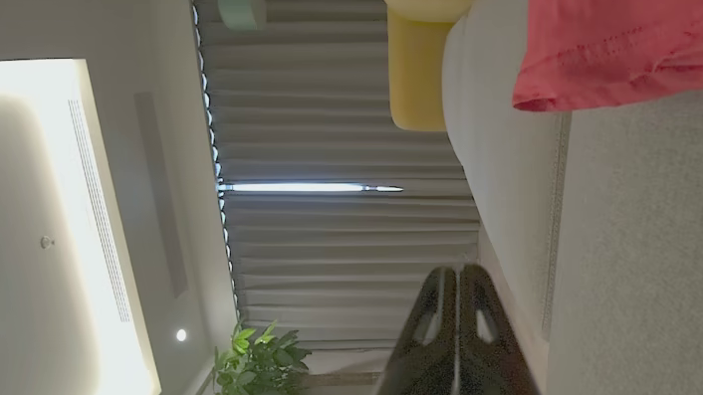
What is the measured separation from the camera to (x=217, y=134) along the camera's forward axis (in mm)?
3924

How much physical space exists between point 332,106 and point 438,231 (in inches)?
48.80

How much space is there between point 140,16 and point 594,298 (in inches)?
151.50

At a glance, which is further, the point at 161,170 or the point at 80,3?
the point at 161,170

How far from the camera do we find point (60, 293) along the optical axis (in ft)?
9.596

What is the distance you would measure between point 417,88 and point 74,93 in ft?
6.093

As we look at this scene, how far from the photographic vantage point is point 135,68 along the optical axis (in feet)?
11.746

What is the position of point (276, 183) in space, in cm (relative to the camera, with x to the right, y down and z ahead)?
(-55.1, -9.7, 395.0)

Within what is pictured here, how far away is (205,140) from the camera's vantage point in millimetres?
3927

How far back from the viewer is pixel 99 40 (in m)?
3.230

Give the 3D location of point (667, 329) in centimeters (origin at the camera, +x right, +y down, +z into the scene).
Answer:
(13.7, 5.7, 18.9)

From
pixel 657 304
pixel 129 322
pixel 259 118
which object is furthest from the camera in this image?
pixel 259 118

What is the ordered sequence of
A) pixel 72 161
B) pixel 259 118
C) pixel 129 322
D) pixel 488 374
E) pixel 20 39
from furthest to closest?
pixel 259 118 → pixel 129 322 → pixel 72 161 → pixel 20 39 → pixel 488 374

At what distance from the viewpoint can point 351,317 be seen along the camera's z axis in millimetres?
4213

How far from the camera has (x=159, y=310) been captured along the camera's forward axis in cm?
377.6

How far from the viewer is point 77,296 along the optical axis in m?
3.048

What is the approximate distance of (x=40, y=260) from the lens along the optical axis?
110.65 inches

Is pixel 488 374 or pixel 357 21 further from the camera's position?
pixel 357 21

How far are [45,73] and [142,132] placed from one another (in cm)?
85.3

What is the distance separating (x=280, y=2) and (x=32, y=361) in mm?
2579

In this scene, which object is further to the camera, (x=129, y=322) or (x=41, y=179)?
(x=129, y=322)

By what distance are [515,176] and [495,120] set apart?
147mm

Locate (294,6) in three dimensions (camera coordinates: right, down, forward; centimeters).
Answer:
(-36.5, -128.9, 359.1)
